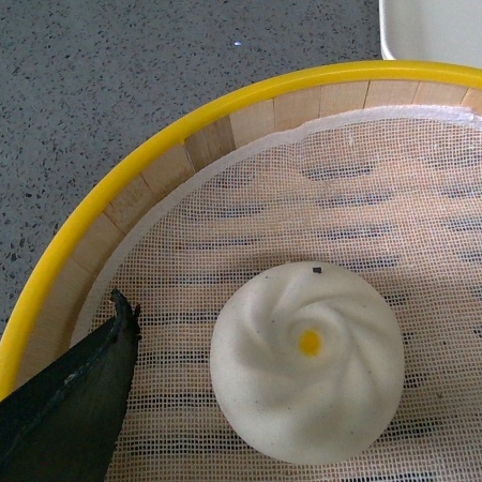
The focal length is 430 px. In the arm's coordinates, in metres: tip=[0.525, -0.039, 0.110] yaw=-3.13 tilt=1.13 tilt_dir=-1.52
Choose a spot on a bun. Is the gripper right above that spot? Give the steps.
Bun: at (306, 362)
Where the gripper would land: (308, 337)
Gap right in the image ≈ -0.001 m
Gap up in the image ≈ -0.007 m
Image right, in the arm's axes = (cos(yaw), sin(yaw)) = (cos(-3.13), sin(-3.13)) = (-1.000, -0.012)
Image up, in the arm's axes = (-sin(yaw), cos(yaw)) = (0.012, -1.000)
Move = gap right × image right + gap up × image up = -0.001 × (-1.000, -0.012) + (-0.007) × (0.012, -1.000) = (0.001, 0.007) m
Target = tip + move = (0.525, -0.039) + (0.001, 0.007) = (0.526, -0.032) m
Length of the move = √(0.001² + 0.007²) = 0.007 m
Lined up (within 0.02 m)? 0.007 < 0.02, so yes
